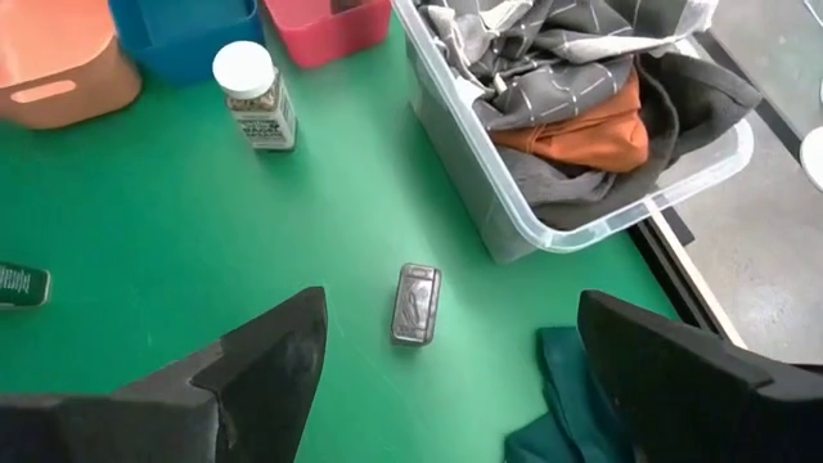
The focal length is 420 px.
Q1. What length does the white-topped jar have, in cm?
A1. 10.8

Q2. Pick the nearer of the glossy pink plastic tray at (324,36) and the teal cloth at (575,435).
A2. teal cloth

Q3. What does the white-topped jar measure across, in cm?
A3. 4.8

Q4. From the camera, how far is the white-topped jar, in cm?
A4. 32.5

